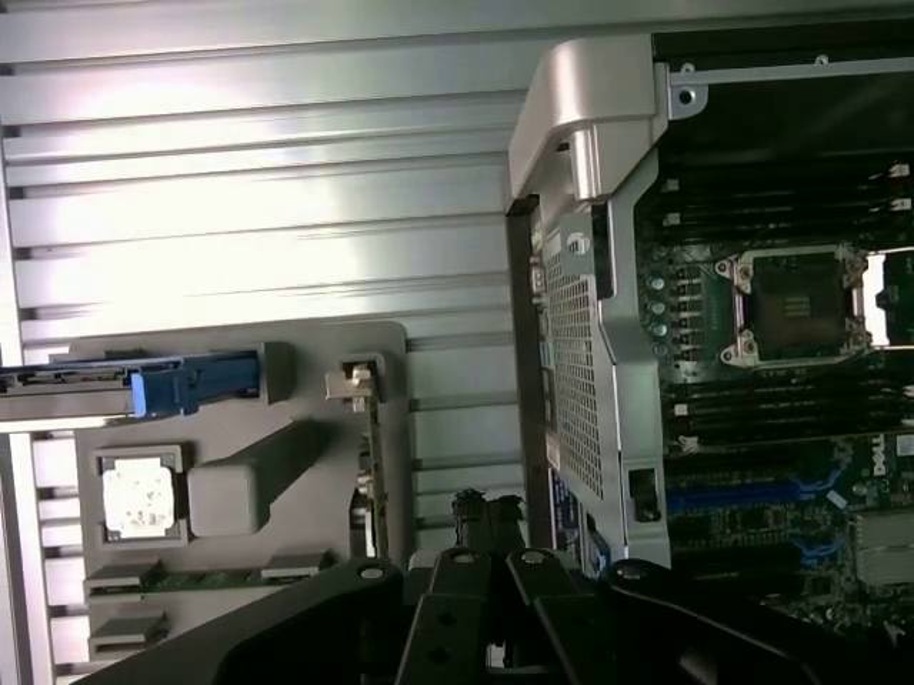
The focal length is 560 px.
true width of the CPU socket at (x=797, y=296)	8.2 cm
the CPU socket at (x=797, y=296) distance to camera	35.4 cm
the motherboard at (x=776, y=267) to the CPU socket at (x=797, y=296) dist	2.3 cm
the motherboard at (x=776, y=267) camera depth	35.4 cm
